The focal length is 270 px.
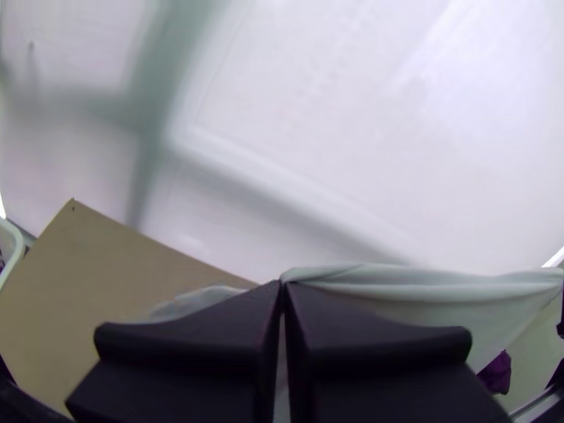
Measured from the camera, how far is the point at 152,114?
40.1 centimetres

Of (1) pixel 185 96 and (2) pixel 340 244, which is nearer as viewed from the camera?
(1) pixel 185 96

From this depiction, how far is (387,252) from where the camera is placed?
1.935 feet

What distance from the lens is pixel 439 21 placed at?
0.28 meters

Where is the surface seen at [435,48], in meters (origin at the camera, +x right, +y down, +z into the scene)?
(0.235, -0.252, 0.311)

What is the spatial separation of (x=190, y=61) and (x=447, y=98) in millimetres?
414

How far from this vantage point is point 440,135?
40.4cm

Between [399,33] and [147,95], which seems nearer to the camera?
[399,33]

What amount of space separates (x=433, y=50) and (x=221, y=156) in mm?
398

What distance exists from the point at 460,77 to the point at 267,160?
36.7cm

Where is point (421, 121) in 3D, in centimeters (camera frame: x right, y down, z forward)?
(23.3, -15.1, 39.3)

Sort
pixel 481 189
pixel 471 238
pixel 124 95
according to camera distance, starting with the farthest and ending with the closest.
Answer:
pixel 471 238
pixel 481 189
pixel 124 95

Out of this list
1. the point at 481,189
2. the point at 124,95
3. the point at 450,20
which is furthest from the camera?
the point at 481,189

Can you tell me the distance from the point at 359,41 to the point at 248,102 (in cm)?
19.5

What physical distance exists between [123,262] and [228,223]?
9.02 inches

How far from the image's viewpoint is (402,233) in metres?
0.55

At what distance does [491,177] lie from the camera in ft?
1.45

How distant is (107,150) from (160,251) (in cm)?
22.9

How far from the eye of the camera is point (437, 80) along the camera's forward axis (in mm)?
343

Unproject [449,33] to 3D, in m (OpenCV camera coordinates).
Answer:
(0.258, -0.277, 0.289)

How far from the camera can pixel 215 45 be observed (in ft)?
1.09

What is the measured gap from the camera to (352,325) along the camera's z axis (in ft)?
0.18

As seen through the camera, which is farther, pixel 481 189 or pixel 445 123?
pixel 481 189
